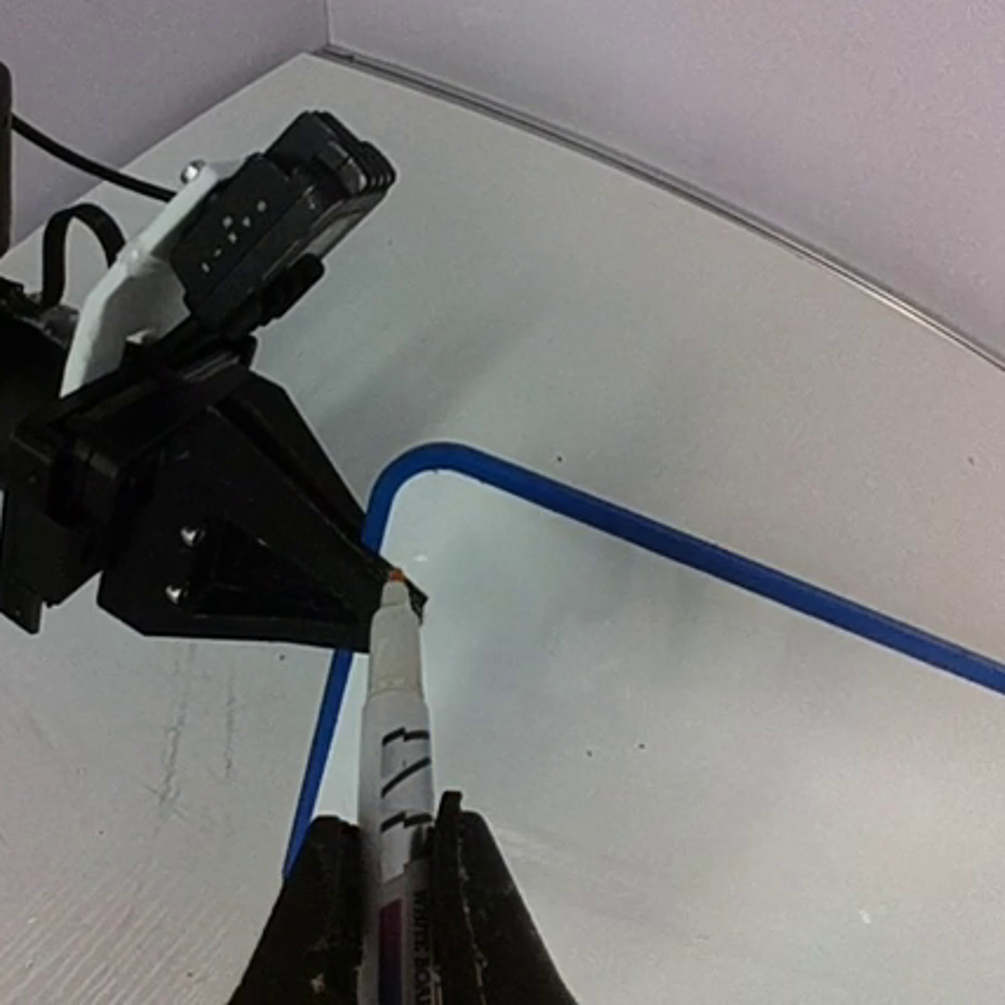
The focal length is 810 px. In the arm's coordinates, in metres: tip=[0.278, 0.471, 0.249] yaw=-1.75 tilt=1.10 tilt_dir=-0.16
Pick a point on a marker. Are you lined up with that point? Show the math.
Marker: at (395, 787)
Going straight down, the gripper lands at: (415, 926)
Offset right in the picture ≈ -0.001 m
Offset up in the picture ≈ 0.007 m
Picture right, in the arm's axes = (cos(yaw), sin(yaw)) = (cos(-1.75), sin(-1.75)) = (-0.178, -0.984)
Picture up, in the arm's axes = (-sin(yaw), cos(yaw)) = (0.984, -0.178)
Move = offset right × picture right + offset up × picture up = -0.001 × (-0.178, -0.984) + 0.007 × (0.984, -0.178) = (0.007, 0.000) m
New position = tip + move = (0.278, 0.471) + (0.007, 0.000) = (0.285, 0.471) m
Length of the move = √(0.007² + 0.000²) = 0.007 m
Lined up (within 0.02 m)? 0.007 < 0.02, so yes
